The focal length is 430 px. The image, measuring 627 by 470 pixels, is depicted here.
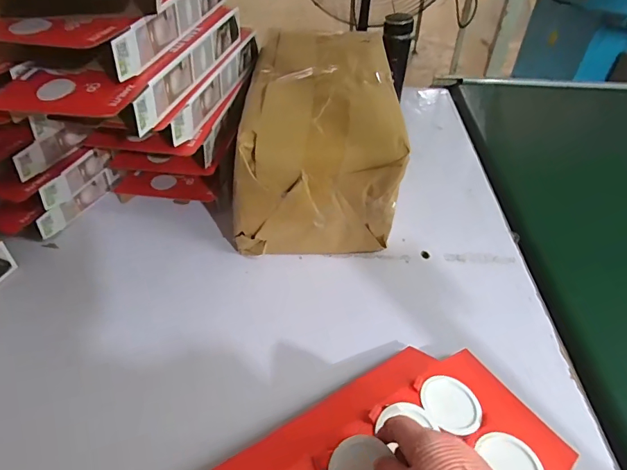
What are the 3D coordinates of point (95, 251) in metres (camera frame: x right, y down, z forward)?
(-0.368, 0.027, 0.722)

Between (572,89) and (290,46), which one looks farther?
(572,89)

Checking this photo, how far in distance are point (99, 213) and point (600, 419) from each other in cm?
84.3

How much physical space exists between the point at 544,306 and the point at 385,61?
19.91 inches

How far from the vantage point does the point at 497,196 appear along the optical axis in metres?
0.863

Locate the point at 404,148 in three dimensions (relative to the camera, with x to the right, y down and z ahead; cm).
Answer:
(12.8, -12.3, 60.5)

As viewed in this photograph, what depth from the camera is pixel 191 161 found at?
0.688m

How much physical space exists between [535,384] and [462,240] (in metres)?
0.313

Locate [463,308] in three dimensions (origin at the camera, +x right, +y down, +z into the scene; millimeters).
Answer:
(229, 113, 653)

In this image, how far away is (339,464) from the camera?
41.1cm

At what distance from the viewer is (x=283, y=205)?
64.8cm

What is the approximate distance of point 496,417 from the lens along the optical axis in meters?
0.499

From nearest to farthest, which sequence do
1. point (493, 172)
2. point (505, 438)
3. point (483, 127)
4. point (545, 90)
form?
point (505, 438)
point (493, 172)
point (483, 127)
point (545, 90)

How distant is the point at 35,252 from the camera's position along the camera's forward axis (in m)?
0.708

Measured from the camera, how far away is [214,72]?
69.3 centimetres

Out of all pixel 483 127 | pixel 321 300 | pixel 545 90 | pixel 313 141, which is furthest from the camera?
pixel 545 90

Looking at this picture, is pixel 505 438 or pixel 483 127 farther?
pixel 483 127

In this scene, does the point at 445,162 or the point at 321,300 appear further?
the point at 445,162

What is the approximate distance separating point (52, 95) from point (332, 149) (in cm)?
35.7

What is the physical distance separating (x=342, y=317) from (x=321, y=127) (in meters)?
0.285

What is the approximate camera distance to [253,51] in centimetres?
83.8

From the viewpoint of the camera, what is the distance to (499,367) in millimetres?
583

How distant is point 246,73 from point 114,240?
391 millimetres
